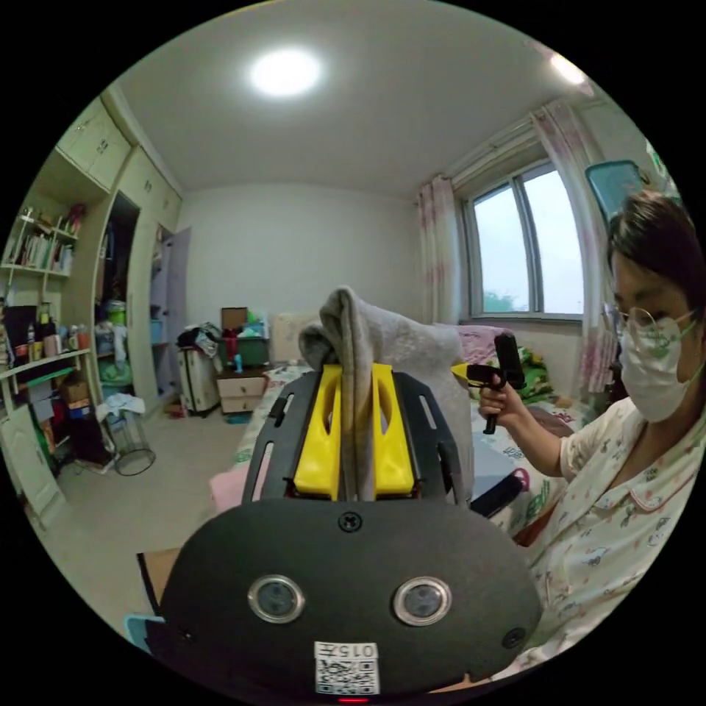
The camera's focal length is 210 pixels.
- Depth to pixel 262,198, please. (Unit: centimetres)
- Looks like 225.4cm.
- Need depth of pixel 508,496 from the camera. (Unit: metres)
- Pixel 508,496 sits about 0.459m away.
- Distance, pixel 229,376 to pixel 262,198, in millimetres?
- About 2513mm.
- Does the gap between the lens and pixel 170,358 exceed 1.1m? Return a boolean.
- true
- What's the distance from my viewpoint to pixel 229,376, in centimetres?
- Roughly 203.5cm.
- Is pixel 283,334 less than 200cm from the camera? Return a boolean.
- false
